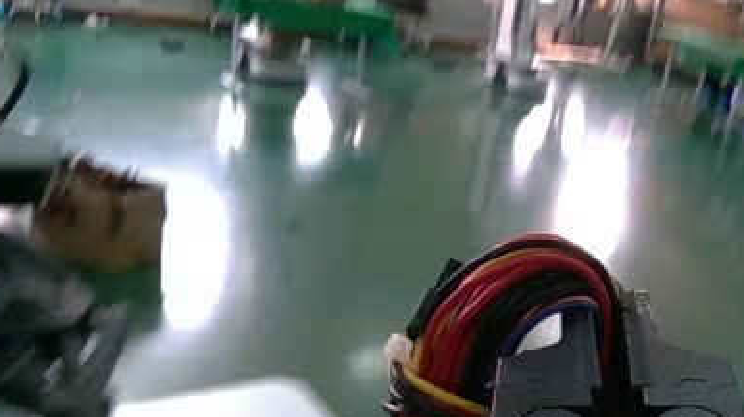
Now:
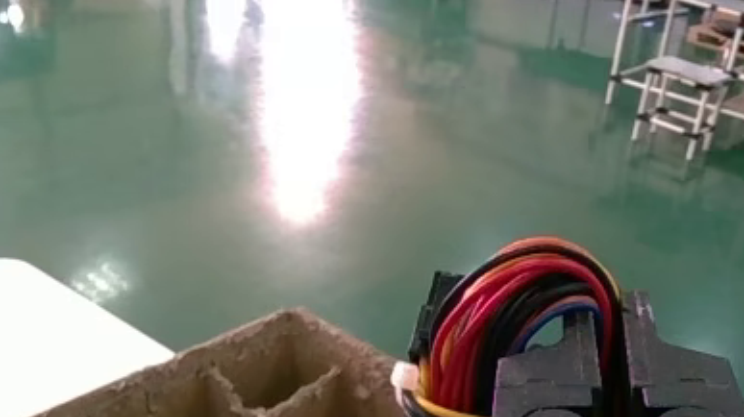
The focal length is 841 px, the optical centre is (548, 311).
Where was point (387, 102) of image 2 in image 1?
[656, 247]
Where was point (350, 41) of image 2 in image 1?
[633, 186]
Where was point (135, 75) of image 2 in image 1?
[439, 202]
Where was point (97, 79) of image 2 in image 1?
[407, 201]
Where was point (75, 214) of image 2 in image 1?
[362, 321]
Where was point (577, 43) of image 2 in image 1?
out of view
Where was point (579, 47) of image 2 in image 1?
out of view
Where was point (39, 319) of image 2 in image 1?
out of view
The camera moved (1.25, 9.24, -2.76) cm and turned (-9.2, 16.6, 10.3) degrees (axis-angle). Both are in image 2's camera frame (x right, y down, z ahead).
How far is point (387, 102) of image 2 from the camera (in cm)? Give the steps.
In image 1: (656, 247)
Lens distortion: small
Corrected for the turn = (656, 247) rotated by (9.2, -16.6, -10.3) degrees = (385, 110)
Disparity in y = 110 - 102 = 8 px, too small to triangulate
Depth by eye ≈ 451.1 cm
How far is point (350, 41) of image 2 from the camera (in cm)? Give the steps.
In image 1: (633, 186)
Lens distortion: small
Corrected for the turn = (633, 186) rotated by (9.2, -16.6, -10.3) degrees = (348, 48)
Disparity in y = 48 - 41 = 7 px, too small to triangulate
Depth by eye ≈ 535.1 cm
